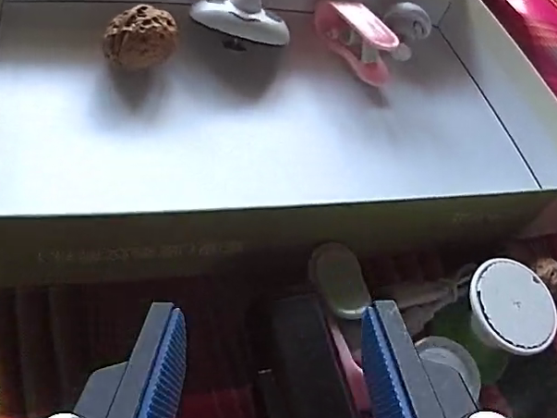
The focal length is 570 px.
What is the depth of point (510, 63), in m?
0.26
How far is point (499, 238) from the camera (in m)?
0.21
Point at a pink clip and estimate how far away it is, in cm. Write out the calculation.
Position in the image: (352, 30)
Opposite edges: (321, 0), (386, 65)
Apparent size = √((386 − 321)² + (65 − 0)²) = 92 px
Real size ≈ 4.4 cm
Distance = focal length × real size / apparent size = 570 × 4.4 / 92 = 27.3 cm
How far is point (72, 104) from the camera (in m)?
0.20
